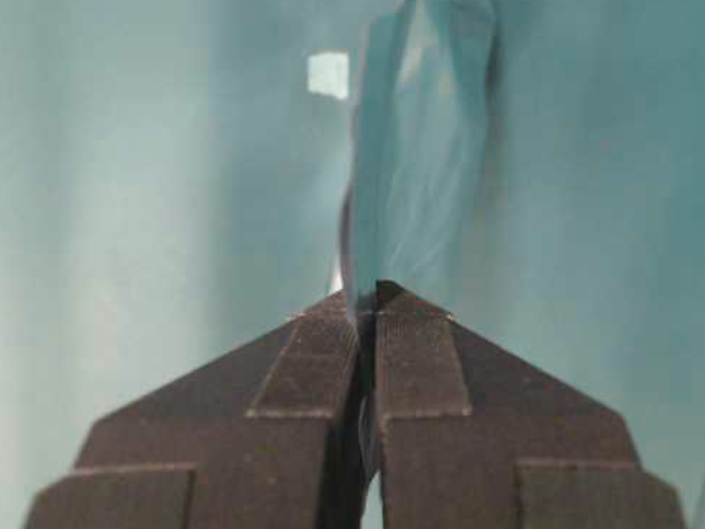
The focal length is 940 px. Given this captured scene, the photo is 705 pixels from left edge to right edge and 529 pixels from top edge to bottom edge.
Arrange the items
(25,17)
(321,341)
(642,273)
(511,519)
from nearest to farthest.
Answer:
(511,519)
(321,341)
(25,17)
(642,273)

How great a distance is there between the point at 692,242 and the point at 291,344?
21.9cm

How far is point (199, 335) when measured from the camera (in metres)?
0.31

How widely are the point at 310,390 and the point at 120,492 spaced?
2.7 cm

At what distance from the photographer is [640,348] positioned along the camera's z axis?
318mm

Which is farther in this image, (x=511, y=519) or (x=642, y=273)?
(x=642, y=273)

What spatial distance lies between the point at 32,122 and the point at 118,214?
0.121ft

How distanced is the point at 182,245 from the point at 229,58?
63mm

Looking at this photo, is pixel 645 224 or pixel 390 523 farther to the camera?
pixel 645 224

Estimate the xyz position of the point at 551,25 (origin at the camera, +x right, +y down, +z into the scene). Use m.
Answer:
(0.057, -0.068, 0.266)

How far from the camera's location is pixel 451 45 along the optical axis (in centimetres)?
26.3

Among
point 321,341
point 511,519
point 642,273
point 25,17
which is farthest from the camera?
point 642,273

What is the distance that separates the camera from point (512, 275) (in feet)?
1.00

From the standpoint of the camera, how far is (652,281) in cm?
30.6

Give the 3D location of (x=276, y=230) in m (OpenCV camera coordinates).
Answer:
(-0.024, -0.011, 0.295)

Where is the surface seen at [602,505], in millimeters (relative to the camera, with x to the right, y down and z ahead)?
(21, 20, 77)

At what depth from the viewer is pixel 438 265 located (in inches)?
11.67

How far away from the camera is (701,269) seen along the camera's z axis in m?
0.30

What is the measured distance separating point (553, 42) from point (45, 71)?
14.5cm

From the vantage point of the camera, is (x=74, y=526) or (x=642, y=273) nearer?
(x=74, y=526)

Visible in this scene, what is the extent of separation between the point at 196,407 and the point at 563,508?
0.126ft

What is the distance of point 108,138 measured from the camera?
0.28 m

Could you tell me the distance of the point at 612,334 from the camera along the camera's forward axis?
12.42 inches
